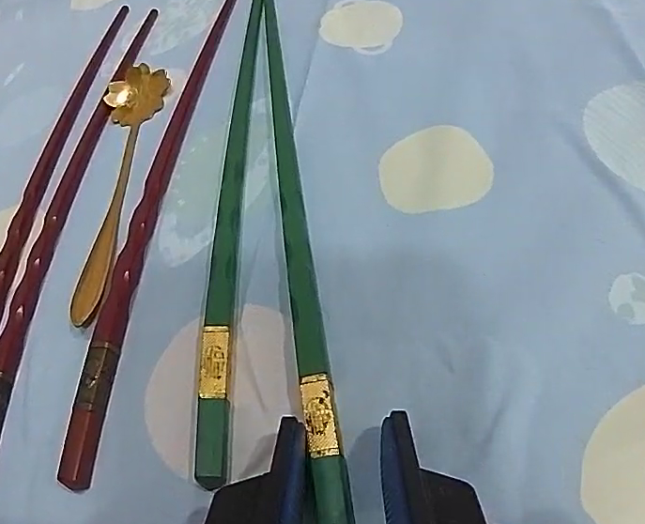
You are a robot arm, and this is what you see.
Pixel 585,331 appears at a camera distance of 12.7 centimetres.
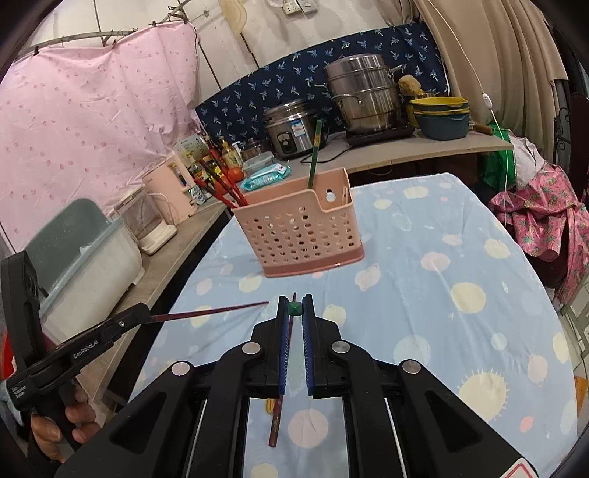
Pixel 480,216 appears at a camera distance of 33.3 centimetres.
